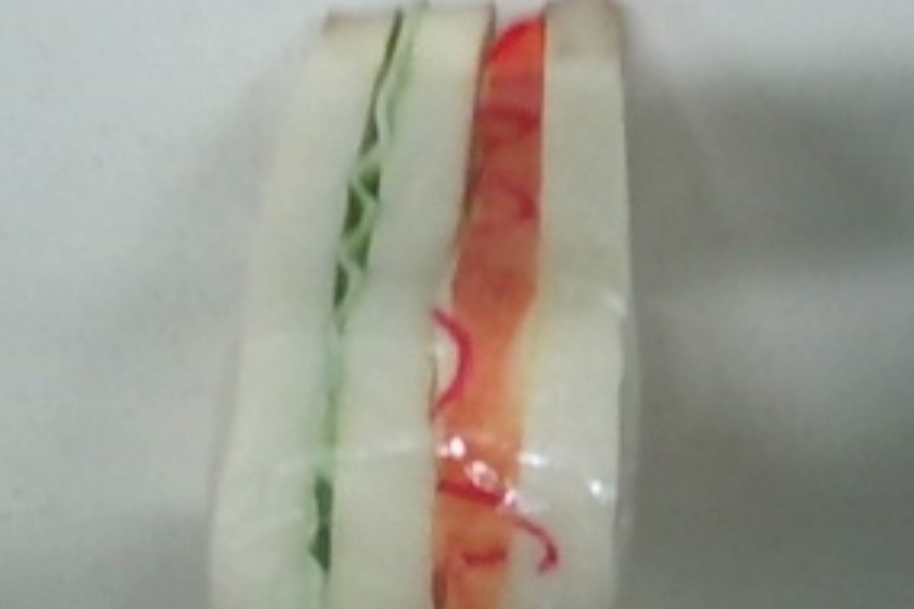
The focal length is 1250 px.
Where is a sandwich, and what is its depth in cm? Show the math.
Pixel: (423, 539)
Opposite edges: (214, 501), (623, 515)
Apparent span = sqrt((623 - 214)**2 + (515 - 501)**2) = 409 px
Real span ~ 4.3 cm
Distance = focal length * real span / apparent span = 1250 * 4.3 / 409 = 13.1 cm
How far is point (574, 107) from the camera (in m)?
0.165
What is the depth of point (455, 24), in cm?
18.8
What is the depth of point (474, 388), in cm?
13.1
